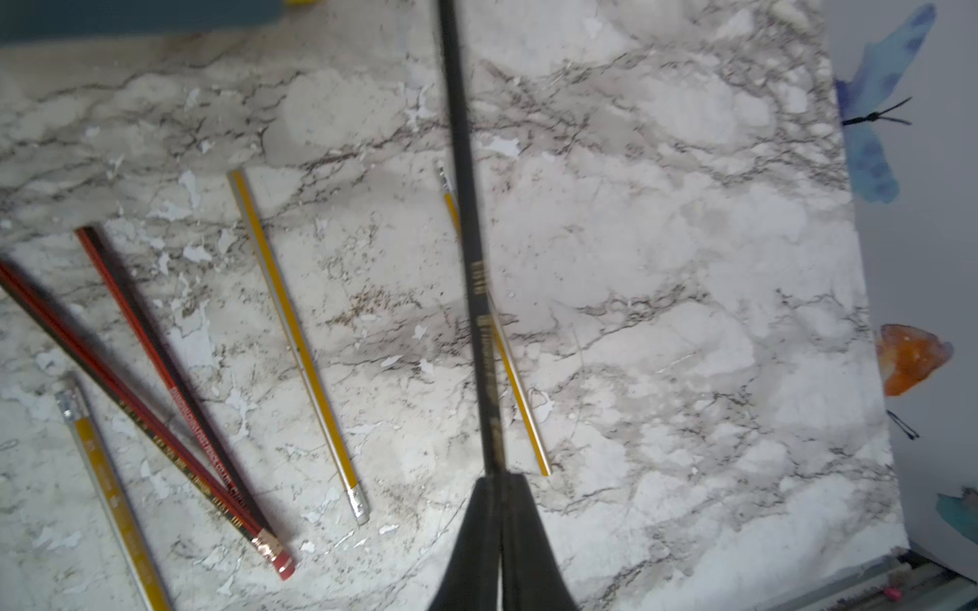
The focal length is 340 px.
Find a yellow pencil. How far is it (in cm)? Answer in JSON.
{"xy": [236, 176], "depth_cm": 18.4}
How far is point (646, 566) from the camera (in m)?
0.221
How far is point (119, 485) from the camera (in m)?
0.167
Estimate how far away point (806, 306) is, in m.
0.261
